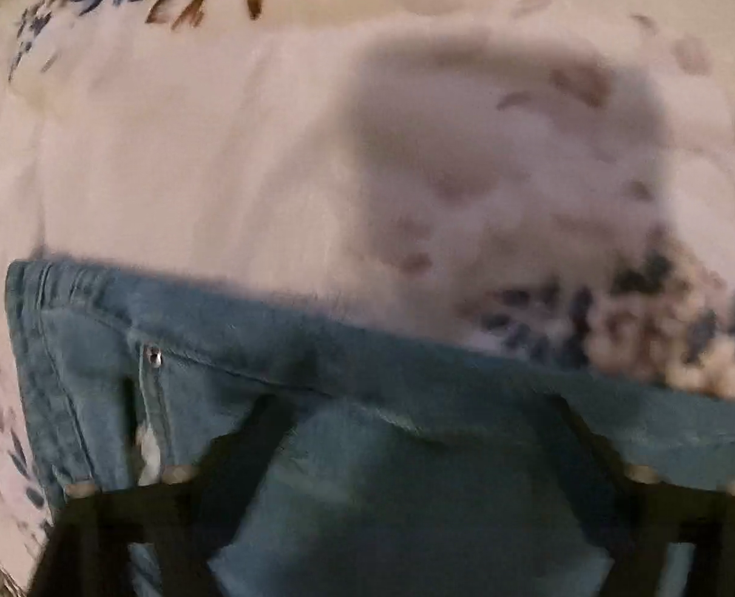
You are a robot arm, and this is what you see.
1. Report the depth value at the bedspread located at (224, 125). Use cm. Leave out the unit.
12.5
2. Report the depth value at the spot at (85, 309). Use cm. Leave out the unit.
12.7
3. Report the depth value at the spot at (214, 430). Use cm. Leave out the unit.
11.8
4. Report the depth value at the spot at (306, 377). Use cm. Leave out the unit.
11.6
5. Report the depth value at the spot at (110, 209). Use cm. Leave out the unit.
13.5
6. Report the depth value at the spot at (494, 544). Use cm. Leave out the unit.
9.8
